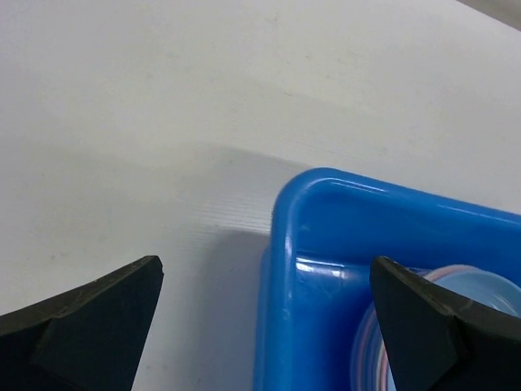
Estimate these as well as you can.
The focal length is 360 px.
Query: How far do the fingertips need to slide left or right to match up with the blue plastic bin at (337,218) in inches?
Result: right: 2.0 inches
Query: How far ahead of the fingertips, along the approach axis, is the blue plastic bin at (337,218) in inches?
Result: 4.2 inches
